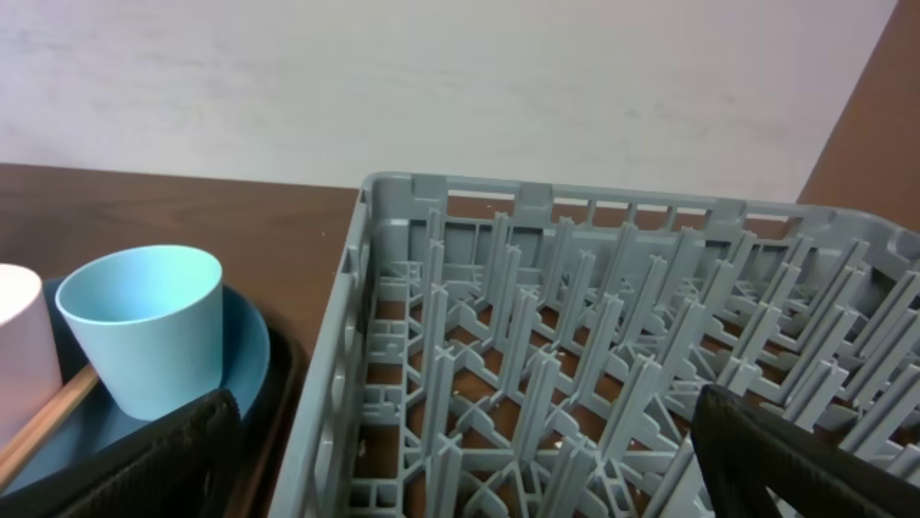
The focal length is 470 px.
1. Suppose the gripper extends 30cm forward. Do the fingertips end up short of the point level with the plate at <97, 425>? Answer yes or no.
No
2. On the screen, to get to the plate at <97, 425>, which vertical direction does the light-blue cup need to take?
Down
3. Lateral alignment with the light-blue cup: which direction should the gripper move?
Left
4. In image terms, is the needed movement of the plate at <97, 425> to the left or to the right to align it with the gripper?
Right
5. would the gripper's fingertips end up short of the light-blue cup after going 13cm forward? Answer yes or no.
Yes
